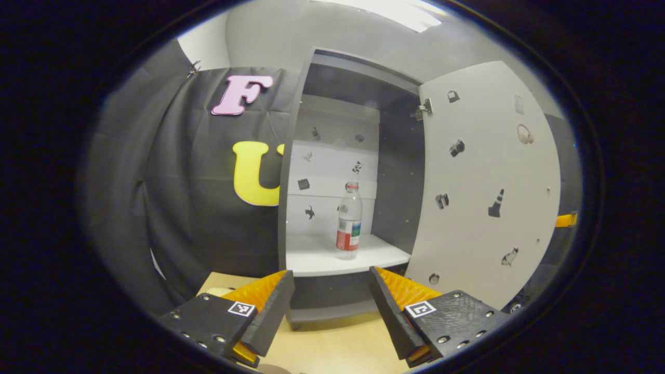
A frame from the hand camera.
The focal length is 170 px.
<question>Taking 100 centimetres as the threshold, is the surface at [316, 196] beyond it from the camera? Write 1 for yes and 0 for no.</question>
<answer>0</answer>
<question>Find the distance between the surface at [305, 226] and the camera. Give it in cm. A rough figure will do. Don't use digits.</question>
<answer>Sixty-four centimetres.</answer>
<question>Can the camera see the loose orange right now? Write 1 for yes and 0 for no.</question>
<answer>0</answer>
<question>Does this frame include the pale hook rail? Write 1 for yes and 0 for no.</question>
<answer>0</answer>
